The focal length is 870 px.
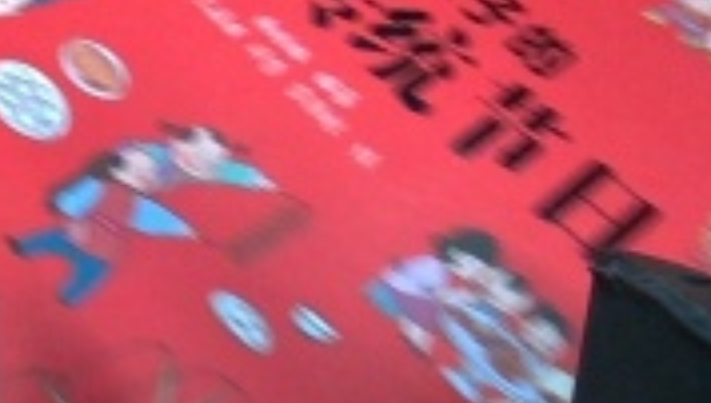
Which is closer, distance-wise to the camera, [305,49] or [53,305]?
[53,305]

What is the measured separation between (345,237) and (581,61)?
0.052m

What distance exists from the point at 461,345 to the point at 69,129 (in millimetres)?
66

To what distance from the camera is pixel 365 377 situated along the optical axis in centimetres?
11.8

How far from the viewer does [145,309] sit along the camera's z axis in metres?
0.117

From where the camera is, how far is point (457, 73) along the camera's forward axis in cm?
14.6

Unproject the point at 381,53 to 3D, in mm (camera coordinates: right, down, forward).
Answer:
(3, -24, 146)

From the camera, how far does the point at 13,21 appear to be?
0.138 metres

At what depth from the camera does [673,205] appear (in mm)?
140

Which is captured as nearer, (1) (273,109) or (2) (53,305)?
(2) (53,305)

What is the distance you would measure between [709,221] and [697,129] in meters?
0.016

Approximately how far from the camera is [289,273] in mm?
123

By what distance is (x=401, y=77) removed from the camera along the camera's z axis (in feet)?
0.473

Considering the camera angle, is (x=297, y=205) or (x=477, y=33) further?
(x=477, y=33)

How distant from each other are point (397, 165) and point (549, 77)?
0.031 m

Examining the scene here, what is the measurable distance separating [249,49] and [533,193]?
5.0 cm

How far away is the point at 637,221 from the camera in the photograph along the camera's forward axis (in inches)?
5.43

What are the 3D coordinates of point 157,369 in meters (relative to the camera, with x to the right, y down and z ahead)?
(-0.027, 0.023, 0.113)

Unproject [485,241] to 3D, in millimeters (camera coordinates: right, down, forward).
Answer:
(18, 6, 132)

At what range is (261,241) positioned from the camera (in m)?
0.125

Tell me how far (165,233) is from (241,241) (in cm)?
1.1
